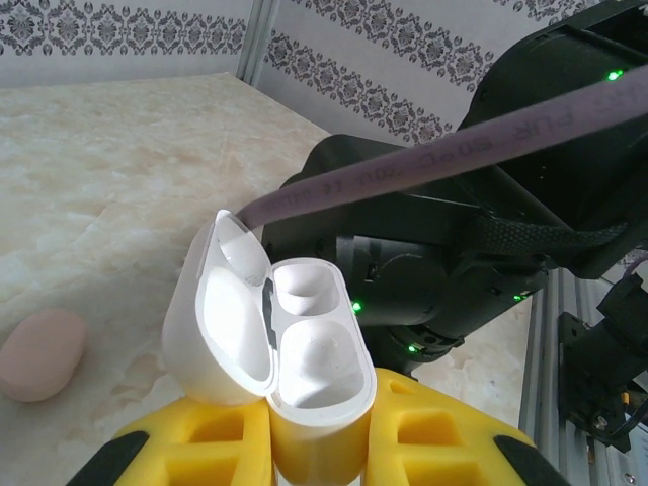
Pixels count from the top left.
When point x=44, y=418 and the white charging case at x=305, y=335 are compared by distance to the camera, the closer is the white charging case at x=305, y=335.
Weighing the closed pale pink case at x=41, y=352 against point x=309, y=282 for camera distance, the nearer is point x=309, y=282.
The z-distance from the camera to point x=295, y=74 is 34 inches.
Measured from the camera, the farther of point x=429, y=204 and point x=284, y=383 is point x=429, y=204.
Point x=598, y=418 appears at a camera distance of 16 inches.
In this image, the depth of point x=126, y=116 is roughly 22 inches.
